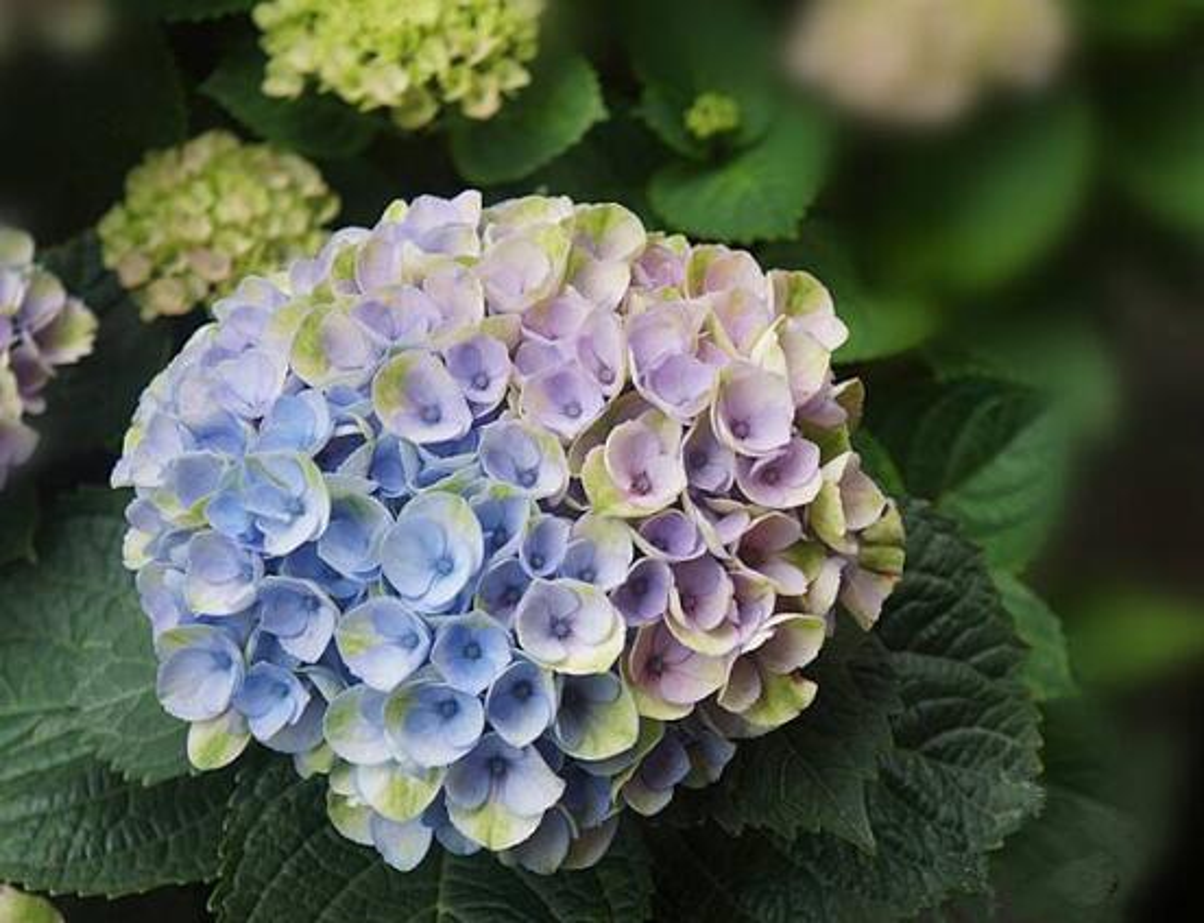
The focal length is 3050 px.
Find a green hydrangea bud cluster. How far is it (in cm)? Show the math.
Pixel: (212, 221)
Endpoints: (105, 260), (321, 177)
Size in the image = √((321 − 105)² + (260 − 177)²) = 231 px
Real size ≈ 6.0 cm
Distance = focal length × real size ÷ size in the image = 3050 × 6.0 ÷ 231 = 79.2 cm
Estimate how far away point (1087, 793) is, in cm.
77.3
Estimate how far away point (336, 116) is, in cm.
81.3
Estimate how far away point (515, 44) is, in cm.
77.7
